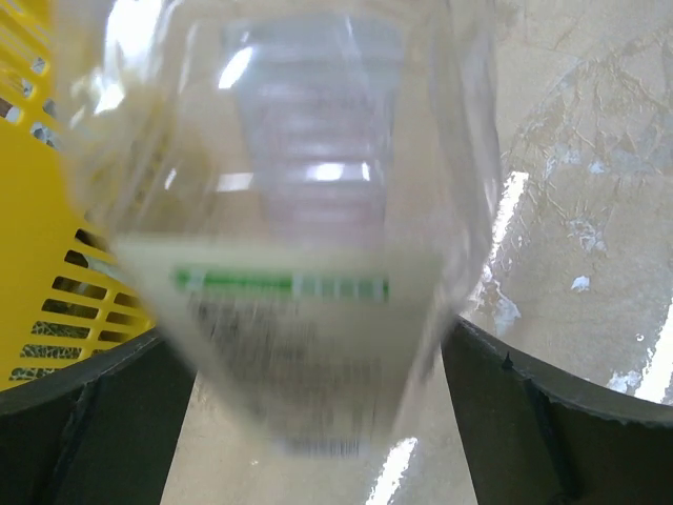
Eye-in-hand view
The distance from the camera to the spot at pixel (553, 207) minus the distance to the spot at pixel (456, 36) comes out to -0.06 m.
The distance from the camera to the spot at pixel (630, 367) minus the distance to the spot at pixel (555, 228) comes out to -0.04 m.
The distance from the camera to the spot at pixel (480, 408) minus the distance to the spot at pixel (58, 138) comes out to -0.13 m.
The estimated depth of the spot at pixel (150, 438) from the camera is 0.11 m.
